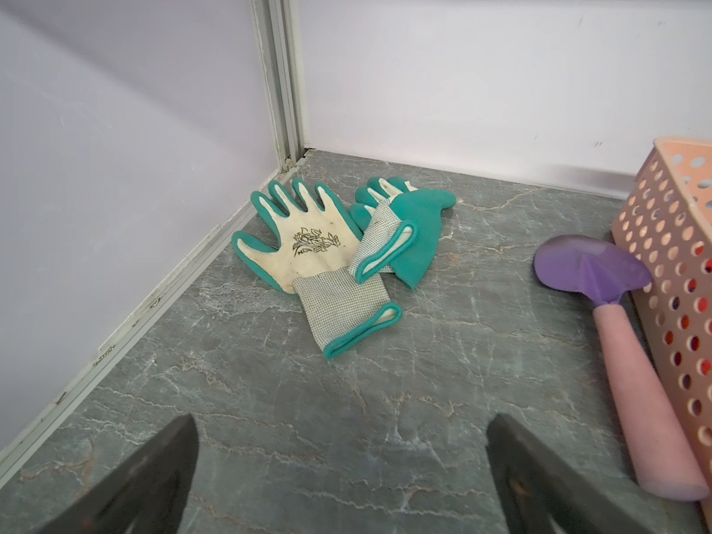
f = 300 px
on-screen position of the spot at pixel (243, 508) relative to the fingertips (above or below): Below.
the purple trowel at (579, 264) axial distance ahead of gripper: 15cm.
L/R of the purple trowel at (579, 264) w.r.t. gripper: Right.
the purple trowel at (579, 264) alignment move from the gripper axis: 20cm to the right, 2cm down.
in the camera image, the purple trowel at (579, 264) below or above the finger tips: Above.
